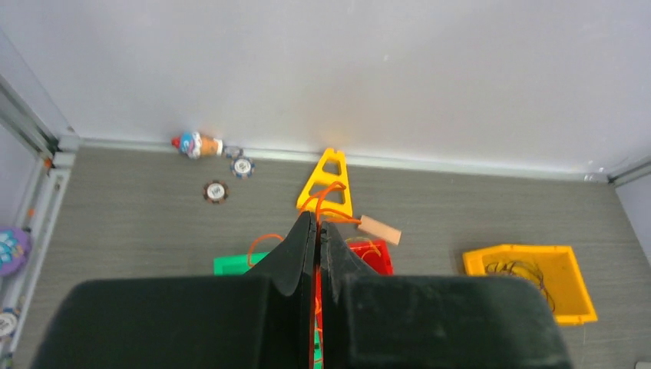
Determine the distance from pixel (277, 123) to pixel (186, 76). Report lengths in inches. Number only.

6.0

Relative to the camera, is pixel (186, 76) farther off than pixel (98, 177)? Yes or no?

No

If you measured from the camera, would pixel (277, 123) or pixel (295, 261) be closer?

pixel (295, 261)

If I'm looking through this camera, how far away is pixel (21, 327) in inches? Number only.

16.0

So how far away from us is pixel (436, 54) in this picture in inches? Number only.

16.9

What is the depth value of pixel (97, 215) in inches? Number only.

18.9

